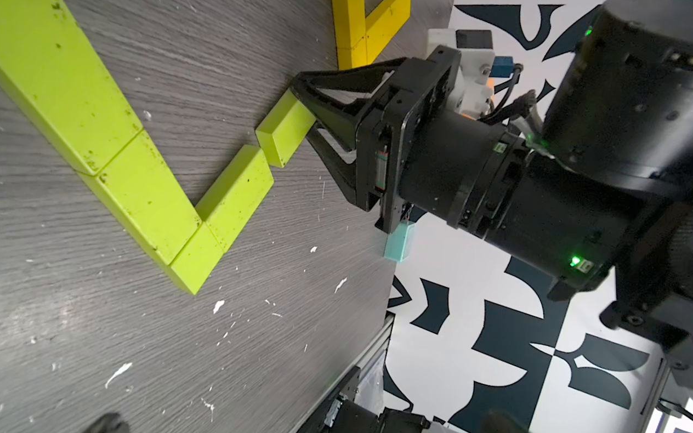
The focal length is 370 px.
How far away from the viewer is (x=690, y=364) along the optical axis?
0.182 meters

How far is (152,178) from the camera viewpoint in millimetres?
156

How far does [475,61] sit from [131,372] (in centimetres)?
27.8

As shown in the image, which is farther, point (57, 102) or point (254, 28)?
point (254, 28)

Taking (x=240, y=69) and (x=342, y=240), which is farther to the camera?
(x=342, y=240)

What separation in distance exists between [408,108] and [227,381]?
0.230 m

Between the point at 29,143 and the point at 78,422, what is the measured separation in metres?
0.127

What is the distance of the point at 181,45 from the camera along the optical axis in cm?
17.3

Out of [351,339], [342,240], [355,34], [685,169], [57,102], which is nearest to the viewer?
[57,102]

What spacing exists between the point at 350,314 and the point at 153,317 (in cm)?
36.3

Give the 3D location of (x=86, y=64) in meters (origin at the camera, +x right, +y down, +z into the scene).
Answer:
(-0.092, -0.051, 0.121)

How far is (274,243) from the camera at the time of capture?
29.7cm

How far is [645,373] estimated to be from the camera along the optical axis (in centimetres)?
65.7

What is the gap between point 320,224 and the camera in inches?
14.60

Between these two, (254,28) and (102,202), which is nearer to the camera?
(102,202)

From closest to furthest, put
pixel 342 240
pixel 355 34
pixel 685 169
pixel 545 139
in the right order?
pixel 685 169, pixel 545 139, pixel 355 34, pixel 342 240

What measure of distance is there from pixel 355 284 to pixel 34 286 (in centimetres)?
42.2

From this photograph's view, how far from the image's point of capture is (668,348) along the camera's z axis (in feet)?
0.592

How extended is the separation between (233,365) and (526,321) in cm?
59.6

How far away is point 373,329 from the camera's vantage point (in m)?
0.677

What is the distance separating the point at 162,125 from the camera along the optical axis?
0.171m

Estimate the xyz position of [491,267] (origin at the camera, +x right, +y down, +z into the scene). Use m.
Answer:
(0.261, 0.090, 0.720)

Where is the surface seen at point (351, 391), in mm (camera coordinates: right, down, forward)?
(5, 263, 589)
